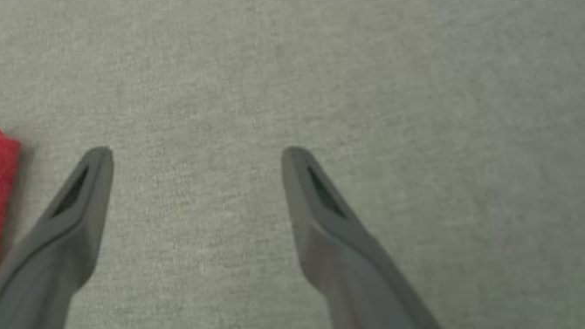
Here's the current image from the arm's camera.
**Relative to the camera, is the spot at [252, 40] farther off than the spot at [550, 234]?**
Yes.

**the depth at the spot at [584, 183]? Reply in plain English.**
I'd estimate 17.7 cm.

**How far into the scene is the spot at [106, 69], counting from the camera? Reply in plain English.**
Roughly 21.1 cm.

